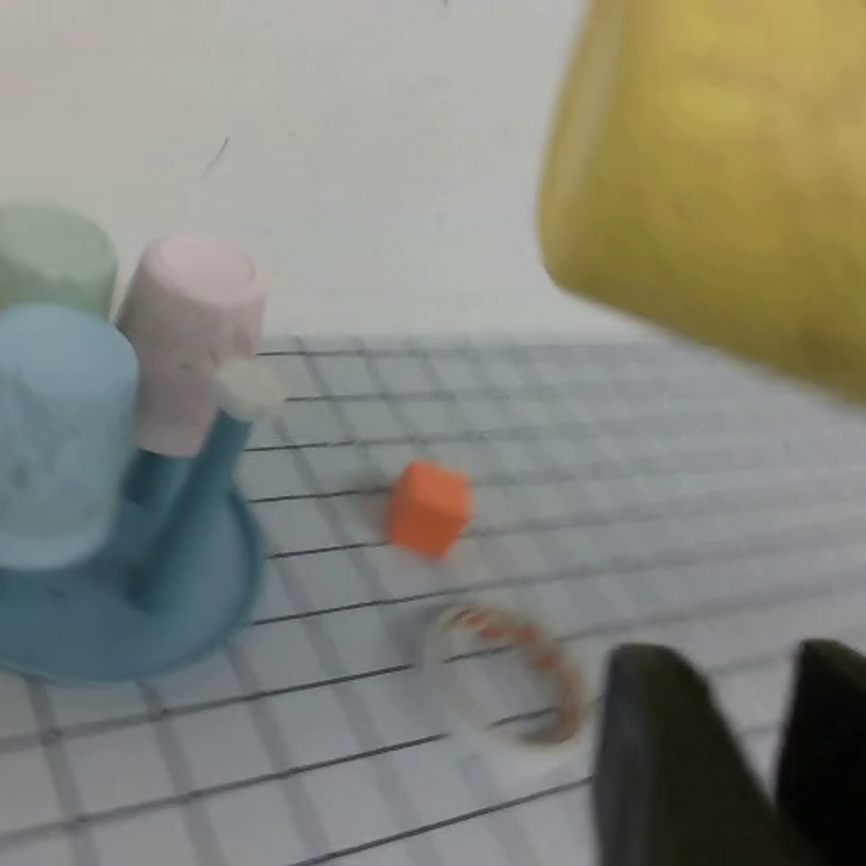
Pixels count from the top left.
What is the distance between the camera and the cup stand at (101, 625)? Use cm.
Around 52.2 centimetres.
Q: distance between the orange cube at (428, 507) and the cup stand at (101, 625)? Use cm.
It's about 18.9 centimetres.
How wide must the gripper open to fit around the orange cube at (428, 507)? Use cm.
Looks like 4.5 centimetres.
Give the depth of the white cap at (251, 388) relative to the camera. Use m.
Maybe 0.436 metres.
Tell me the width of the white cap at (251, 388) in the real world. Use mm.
Approximately 28 millimetres.
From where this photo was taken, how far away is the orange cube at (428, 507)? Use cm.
Roughly 60.3 centimetres from the viewpoint.
